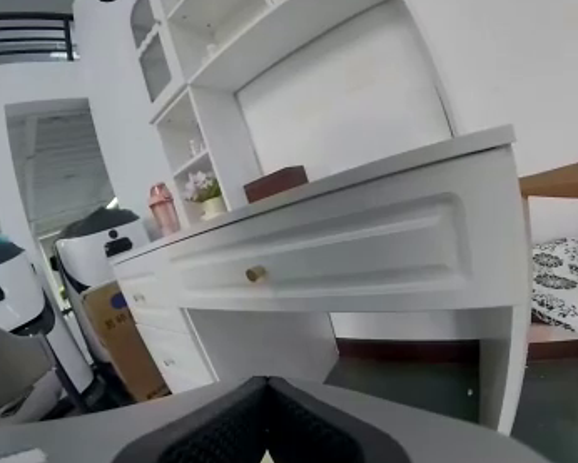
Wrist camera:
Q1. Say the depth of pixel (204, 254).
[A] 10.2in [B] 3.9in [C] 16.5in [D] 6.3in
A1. [C] 16.5in

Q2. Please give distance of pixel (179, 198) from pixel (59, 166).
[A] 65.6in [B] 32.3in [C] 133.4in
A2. [C] 133.4in

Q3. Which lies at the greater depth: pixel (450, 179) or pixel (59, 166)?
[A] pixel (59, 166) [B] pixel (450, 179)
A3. [A] pixel (59, 166)

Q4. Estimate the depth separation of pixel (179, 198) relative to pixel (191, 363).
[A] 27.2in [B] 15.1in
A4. [B] 15.1in

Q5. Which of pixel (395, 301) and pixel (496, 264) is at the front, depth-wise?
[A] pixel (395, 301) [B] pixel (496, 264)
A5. [B] pixel (496, 264)

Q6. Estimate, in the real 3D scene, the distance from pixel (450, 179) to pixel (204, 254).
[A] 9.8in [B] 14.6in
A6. [B] 14.6in

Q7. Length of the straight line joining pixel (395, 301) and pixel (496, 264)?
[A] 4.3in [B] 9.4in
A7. [A] 4.3in

